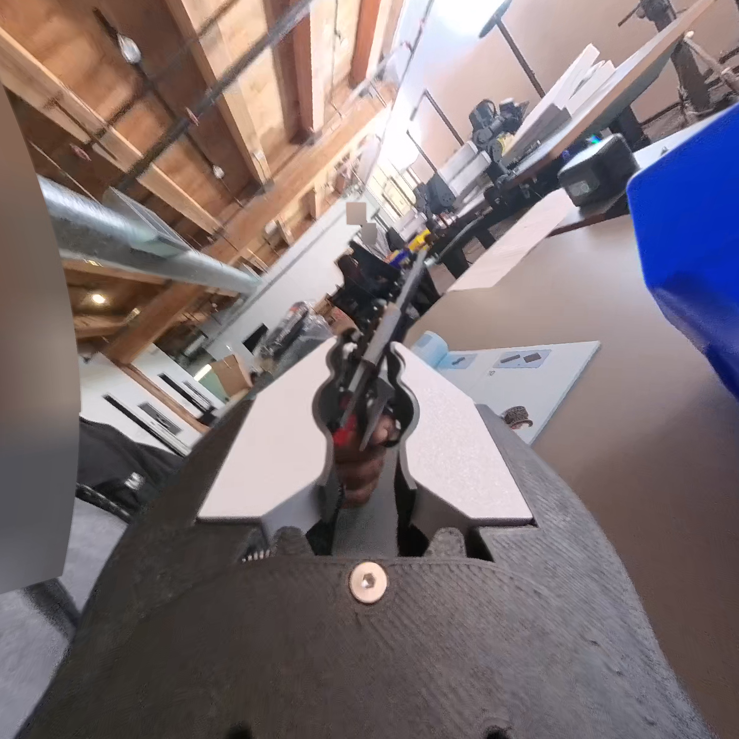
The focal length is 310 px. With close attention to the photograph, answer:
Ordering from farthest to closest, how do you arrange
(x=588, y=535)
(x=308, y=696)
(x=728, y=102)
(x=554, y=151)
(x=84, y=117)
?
1. (x=84, y=117)
2. (x=728, y=102)
3. (x=554, y=151)
4. (x=588, y=535)
5. (x=308, y=696)

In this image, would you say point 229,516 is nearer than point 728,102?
Yes

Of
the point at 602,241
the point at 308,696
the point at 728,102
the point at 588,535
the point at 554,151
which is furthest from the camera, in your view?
the point at 728,102

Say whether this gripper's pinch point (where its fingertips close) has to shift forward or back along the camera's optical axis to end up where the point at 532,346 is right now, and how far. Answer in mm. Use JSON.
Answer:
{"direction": "forward", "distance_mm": 137}

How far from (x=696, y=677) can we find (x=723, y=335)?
0.376 ft

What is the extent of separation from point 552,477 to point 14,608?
0.956 ft

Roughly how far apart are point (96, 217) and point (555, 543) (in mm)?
3182

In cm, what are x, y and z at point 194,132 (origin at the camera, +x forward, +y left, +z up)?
(363.4, 204.6, 277.2)

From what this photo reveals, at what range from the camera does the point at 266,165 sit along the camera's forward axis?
476.4cm

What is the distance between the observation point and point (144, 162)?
2708mm

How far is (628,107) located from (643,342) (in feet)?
4.552

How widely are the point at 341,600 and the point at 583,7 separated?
479.3 centimetres

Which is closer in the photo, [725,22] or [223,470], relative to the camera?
[223,470]

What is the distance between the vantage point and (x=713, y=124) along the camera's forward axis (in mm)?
129

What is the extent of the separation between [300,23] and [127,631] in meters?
5.102

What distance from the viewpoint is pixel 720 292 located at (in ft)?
0.428

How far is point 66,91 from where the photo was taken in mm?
2081

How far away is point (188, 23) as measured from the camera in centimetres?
237.4

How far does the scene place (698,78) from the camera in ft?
6.618

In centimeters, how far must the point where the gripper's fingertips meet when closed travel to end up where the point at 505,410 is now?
15.6

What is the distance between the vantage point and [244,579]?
1.98 inches

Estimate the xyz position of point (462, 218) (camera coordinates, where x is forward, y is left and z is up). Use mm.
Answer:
(1512, -455, 738)

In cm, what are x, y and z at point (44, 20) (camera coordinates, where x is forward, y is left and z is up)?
(199.3, 209.0, 224.1)

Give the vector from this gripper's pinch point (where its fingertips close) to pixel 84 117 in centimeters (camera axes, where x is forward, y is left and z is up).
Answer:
(211.4, 208.6, 183.0)

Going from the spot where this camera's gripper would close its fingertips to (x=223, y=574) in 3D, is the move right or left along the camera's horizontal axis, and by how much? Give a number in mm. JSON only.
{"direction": "left", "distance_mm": 23}

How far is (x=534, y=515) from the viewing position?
0.065m

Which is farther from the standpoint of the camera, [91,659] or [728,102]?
[728,102]
